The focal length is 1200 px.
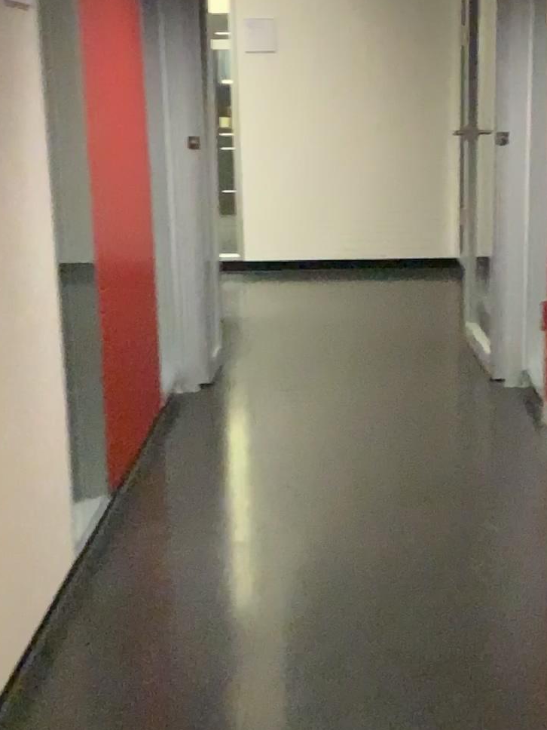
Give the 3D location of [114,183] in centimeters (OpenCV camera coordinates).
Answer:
(-51, -58, 387)

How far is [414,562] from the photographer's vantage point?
336cm

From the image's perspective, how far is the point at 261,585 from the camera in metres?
3.25

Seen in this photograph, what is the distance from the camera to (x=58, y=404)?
10.5 feet

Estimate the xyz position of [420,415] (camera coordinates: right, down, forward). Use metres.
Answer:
(0.59, 0.20, 4.81)

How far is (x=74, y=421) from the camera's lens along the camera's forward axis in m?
3.44

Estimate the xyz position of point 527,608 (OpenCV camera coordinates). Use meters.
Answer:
(0.64, 0.62, 3.02)

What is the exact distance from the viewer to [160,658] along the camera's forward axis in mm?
2848

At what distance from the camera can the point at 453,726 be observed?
2.50 metres

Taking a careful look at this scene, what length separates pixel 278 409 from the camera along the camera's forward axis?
489cm

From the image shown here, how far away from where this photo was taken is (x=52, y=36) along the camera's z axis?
3.23 meters

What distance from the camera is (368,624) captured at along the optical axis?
298cm
